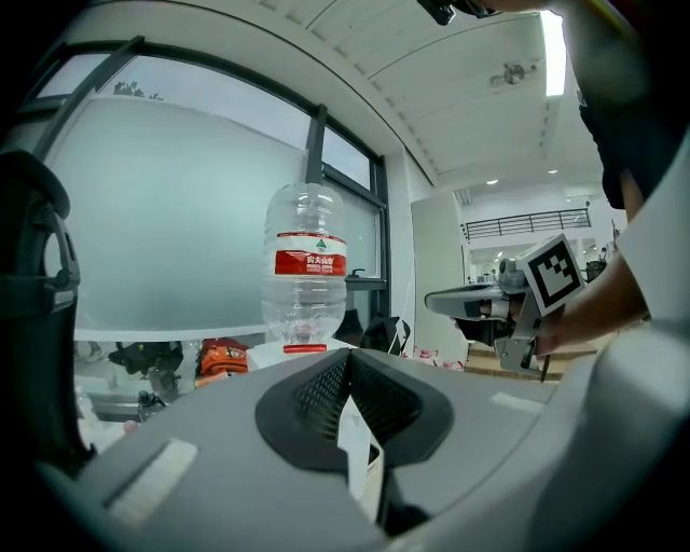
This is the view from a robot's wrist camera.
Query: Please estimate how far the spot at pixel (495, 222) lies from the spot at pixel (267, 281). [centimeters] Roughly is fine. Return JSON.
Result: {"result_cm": 662}
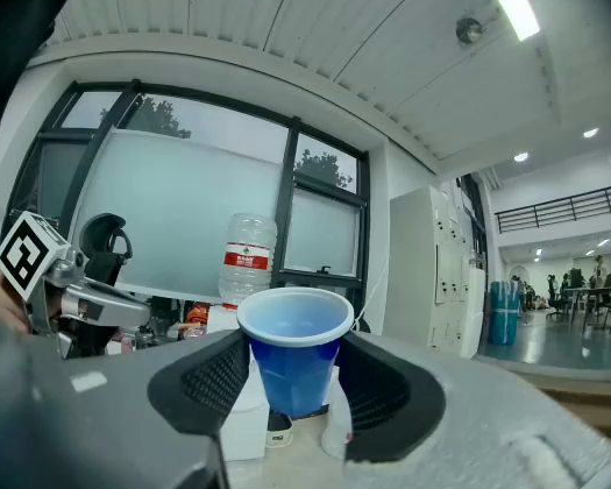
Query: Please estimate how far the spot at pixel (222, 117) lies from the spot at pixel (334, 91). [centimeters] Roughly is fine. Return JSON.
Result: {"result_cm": 106}
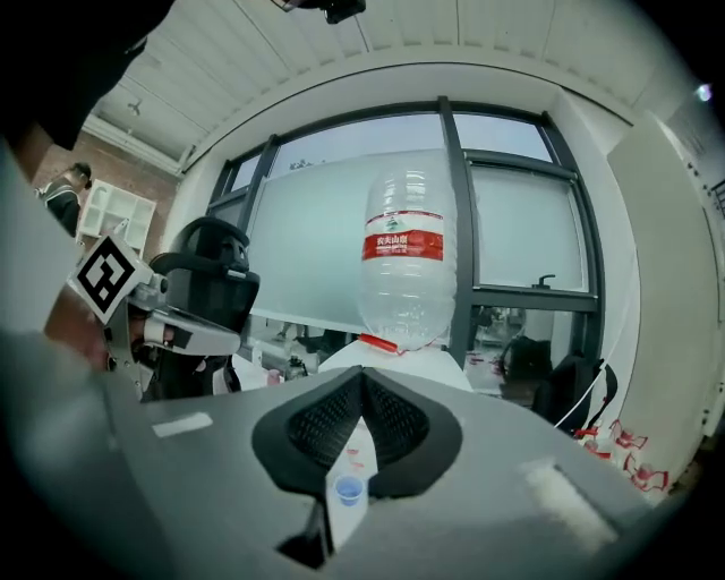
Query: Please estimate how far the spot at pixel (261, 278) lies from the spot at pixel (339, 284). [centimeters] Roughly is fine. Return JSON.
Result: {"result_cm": 68}
